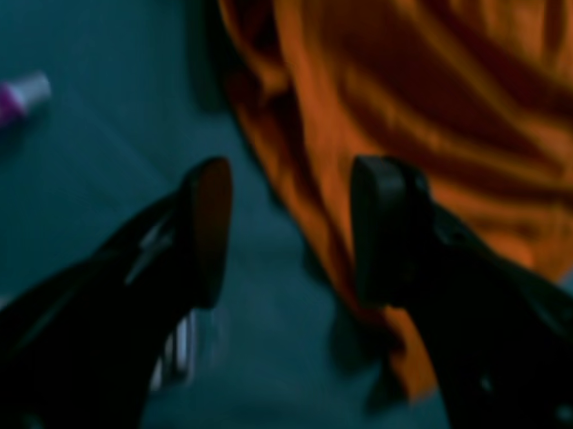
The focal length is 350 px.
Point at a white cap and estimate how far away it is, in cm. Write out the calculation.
Position in the image: (30, 87)
Edge pixels: (16, 99), (48, 80)
Span in pixels = sqrt((48 - 16)^2 + (99 - 80)^2) = 37 px
True span: about 2.1 cm
Distance = focal length * true span / span in pixels = 350 * 2.1 / 37 = 19.9 cm
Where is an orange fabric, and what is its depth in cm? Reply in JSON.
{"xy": [510, 80], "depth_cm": 31.0}
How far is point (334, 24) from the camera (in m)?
0.264
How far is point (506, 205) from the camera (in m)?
0.289
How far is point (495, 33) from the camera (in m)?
0.304
